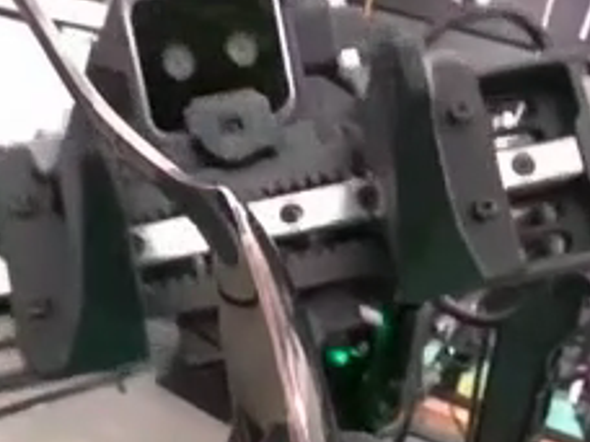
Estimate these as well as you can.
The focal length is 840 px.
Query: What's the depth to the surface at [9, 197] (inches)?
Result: 7.8 in.
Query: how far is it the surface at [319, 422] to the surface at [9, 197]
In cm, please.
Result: 12.9 cm.
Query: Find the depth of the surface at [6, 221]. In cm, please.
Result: 19.8 cm.
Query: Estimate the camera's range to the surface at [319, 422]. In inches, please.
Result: 3.7 in.
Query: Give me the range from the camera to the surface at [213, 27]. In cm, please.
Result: 24.0 cm.
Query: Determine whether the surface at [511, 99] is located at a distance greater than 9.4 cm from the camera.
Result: Yep.
